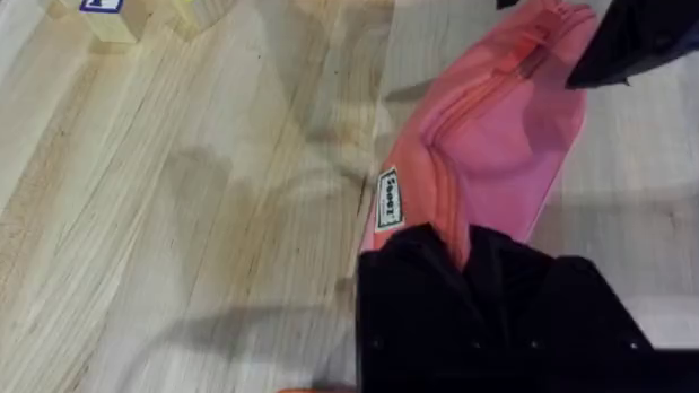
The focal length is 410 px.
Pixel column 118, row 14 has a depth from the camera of 11.7 in.
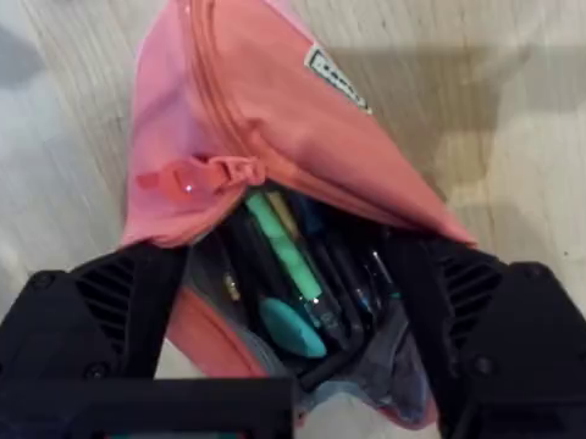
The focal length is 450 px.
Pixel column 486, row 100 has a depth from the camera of 8.8 in.
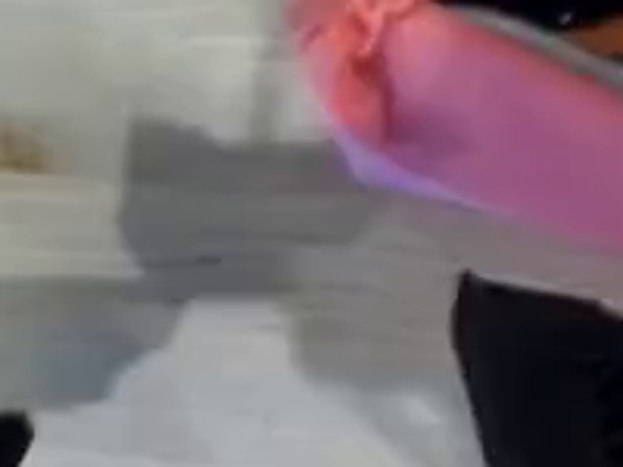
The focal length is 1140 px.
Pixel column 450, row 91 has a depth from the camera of 10.0 in.
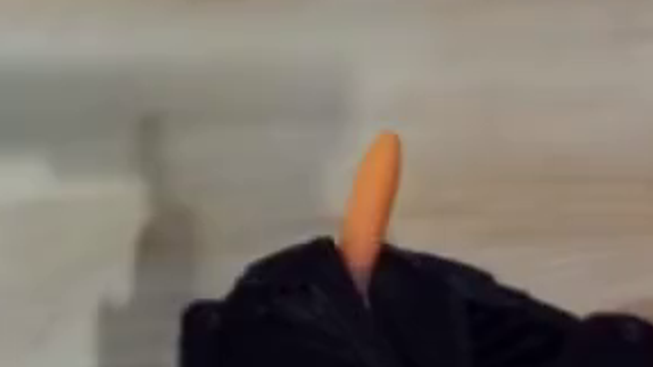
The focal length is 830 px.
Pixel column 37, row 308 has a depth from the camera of 10.4 in.
